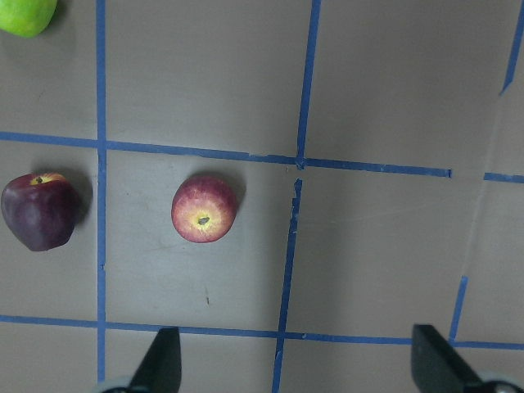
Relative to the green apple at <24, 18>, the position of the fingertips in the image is lower.
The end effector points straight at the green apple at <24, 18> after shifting 0.249 meters left and 0.208 meters up.
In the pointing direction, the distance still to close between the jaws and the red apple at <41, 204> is 0.246 meters.
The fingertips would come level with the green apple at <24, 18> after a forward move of 0.232 meters.
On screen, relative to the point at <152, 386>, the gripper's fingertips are higher.
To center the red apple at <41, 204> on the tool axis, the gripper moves 0.252 meters left and 0.023 meters up.
